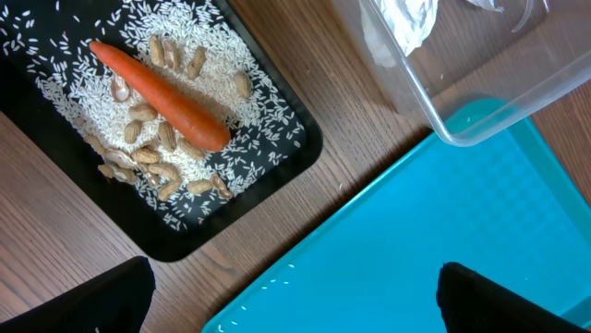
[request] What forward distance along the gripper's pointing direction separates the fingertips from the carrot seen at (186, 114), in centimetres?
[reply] 16.9 centimetres forward.
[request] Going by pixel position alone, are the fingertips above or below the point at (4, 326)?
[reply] In the camera image, the fingertips are above the point at (4, 326).
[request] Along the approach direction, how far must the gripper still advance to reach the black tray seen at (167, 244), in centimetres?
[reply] 15.2 centimetres in the pointing direction.
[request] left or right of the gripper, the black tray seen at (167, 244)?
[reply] Looks like left.
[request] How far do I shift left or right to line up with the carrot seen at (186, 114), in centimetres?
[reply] Maybe 9.0 centimetres left.
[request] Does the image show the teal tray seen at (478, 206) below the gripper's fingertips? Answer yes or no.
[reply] No.
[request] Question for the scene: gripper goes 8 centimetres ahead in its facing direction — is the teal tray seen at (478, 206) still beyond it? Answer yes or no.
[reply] Yes.
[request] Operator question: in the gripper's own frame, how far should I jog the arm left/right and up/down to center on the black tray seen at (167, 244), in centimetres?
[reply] You'd move 12.2 centimetres left and 11.9 centimetres down.
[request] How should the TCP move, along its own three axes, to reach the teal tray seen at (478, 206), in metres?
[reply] It's 0.190 metres right, 0.101 metres down and 0.190 metres forward in the gripper's frame.
